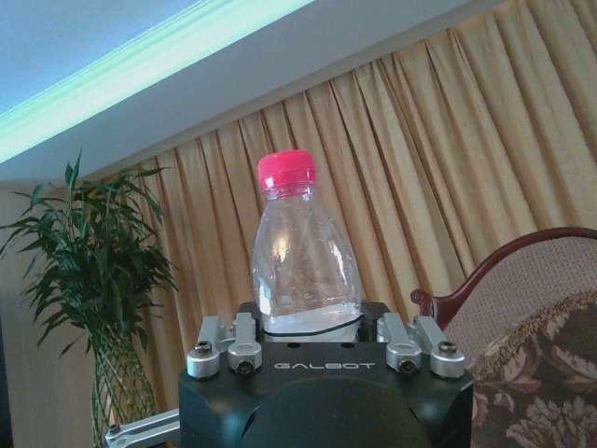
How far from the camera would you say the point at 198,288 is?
8.3 feet

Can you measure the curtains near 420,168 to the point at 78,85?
6.4 feet

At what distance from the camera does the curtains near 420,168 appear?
6.9 feet

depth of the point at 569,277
4.3 feet

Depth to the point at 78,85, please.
6.4 feet

